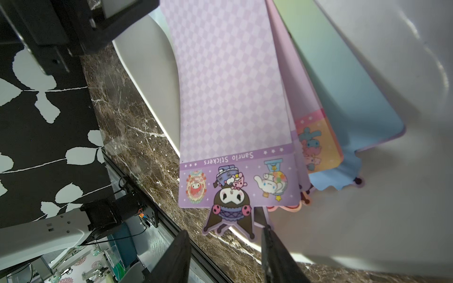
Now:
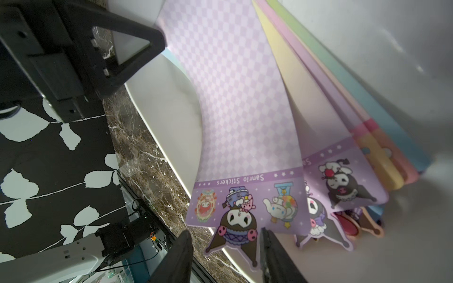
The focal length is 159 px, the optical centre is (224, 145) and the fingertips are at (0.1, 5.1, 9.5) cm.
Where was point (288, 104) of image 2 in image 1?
[280, 81]
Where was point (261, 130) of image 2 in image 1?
[249, 106]
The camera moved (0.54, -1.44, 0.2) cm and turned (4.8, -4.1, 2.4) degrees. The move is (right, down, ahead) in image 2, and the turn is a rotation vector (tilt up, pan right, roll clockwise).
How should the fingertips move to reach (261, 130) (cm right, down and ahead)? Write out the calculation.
Match in image 1: (249, 106)
Lens distortion: small, but non-square pixels can throw off triangulation
Estimated depth ~ 13.7 cm
Right of the camera = (x - centre x) * depth / focal length = (261 - 224) * 13.7 / 159 = 3.2 cm
Down from the camera = (y - centre y) * depth / focal length = (130 - 145) * 13.7 / 159 = -1.3 cm
Offset = (right, down, depth) - fingertips = (3.2, -1.3, 13.7) - (0.1, 5.1, 9.5) = (3.1, -6.4, 4.2) cm
Between the fingers? no
